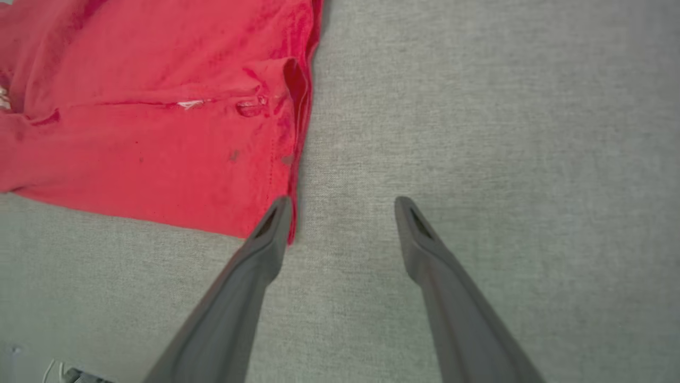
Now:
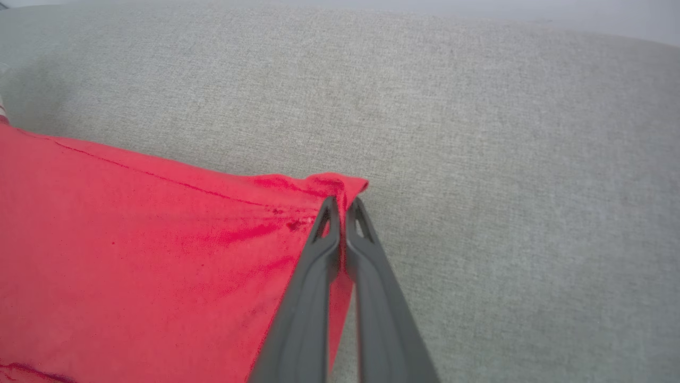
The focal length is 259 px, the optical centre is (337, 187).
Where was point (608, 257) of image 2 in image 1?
out of view
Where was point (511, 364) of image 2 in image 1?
[497, 13]
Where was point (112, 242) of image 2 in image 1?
[121, 60]
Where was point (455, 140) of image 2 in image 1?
out of view
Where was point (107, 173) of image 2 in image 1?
[107, 16]
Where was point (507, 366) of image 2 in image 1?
[493, 16]
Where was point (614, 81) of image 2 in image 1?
out of view
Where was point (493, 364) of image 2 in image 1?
[479, 18]
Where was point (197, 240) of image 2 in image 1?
[191, 23]
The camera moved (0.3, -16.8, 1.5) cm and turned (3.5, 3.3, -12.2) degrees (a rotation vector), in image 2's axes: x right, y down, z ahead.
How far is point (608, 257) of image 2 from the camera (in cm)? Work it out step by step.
Same point in image 1: out of view, so can't triangulate
Estimated depth ≈ 14.9 cm
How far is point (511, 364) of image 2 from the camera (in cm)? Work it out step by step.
Same point in image 1: (497, 13)
Lens distortion: too large to triangulate
Estimated depth ≈ 13.8 cm
